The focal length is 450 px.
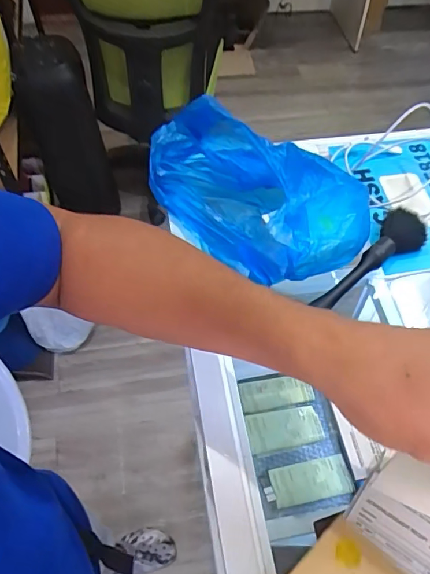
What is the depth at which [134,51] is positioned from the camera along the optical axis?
1.376 m

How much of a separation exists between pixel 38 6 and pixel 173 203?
1964mm

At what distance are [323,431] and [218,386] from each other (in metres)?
0.546

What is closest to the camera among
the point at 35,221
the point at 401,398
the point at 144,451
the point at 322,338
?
the point at 401,398

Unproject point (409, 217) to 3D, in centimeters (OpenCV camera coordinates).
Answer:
(20.9, -7.0, 49.3)

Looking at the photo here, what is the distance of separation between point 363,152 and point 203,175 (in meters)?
0.216

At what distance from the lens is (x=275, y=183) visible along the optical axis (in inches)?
20.93

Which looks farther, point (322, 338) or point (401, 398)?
point (322, 338)

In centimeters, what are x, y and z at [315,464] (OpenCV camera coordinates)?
(19.2, 34.1, 80.3)

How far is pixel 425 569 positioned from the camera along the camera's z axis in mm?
299

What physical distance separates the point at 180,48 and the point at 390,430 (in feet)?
4.585

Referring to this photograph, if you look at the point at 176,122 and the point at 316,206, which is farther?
the point at 176,122

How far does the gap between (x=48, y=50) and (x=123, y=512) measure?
134.2cm

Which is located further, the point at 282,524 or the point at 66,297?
the point at 282,524

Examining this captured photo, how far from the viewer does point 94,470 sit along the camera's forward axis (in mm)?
1361

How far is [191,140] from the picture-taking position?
0.544 m

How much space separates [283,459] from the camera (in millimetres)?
824

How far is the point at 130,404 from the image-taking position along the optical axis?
4.849ft

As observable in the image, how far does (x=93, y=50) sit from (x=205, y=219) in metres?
1.126

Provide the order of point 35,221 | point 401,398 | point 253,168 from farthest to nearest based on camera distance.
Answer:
point 253,168, point 35,221, point 401,398

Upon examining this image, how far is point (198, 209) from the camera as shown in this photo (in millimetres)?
516

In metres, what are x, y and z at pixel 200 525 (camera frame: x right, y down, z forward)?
(-0.042, 0.703, 1.227)

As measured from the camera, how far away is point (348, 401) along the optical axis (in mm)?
240
